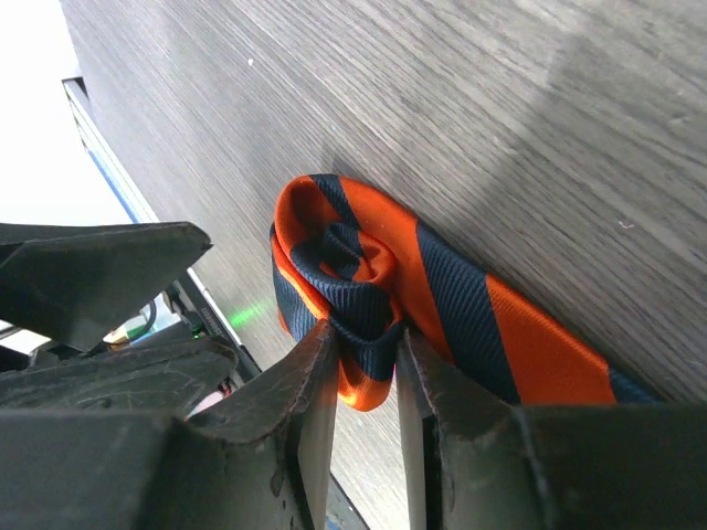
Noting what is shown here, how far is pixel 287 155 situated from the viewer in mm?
170

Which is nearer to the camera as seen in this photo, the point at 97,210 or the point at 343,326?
the point at 343,326

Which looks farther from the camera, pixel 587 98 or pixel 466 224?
pixel 466 224

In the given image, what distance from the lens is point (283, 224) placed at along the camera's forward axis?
14.8 cm

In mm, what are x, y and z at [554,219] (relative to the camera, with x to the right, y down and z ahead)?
(39, -9, 92)

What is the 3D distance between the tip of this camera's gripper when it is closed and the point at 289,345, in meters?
0.117

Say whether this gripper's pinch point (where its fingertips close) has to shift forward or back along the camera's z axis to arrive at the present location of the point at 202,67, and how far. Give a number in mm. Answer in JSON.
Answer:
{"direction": "forward", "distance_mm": 51}

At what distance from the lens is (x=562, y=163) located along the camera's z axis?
0.086 metres

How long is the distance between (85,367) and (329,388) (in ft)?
0.231

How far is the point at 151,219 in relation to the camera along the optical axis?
0.408 meters

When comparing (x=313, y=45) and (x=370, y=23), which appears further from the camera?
(x=313, y=45)

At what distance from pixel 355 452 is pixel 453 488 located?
8.07 inches

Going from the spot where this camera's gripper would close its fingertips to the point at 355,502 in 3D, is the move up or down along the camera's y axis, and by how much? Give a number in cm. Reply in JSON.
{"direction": "down", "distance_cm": 12.2}

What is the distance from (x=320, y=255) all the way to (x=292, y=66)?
58mm

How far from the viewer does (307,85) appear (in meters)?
0.143

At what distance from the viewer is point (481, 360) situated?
11.4 cm

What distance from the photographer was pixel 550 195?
0.090 metres

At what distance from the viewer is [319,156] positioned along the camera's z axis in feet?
0.504

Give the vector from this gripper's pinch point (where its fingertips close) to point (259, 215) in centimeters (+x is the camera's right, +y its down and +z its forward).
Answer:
(-4.6, -4.2, 6.7)

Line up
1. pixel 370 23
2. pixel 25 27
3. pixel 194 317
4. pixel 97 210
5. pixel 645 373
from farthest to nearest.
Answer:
pixel 97 210 > pixel 25 27 > pixel 194 317 > pixel 370 23 > pixel 645 373

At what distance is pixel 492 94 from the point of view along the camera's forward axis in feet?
0.302

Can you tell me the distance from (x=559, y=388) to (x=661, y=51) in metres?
0.066

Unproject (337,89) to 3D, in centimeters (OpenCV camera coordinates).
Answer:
(-0.4, -4.8, 13.2)

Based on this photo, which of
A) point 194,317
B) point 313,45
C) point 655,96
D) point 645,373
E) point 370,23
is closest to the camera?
point 655,96

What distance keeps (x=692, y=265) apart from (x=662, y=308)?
0.034ft

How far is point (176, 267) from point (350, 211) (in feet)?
0.294

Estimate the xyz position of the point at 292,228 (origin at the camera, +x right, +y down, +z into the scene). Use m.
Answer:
(-0.019, -0.011, 0.148)
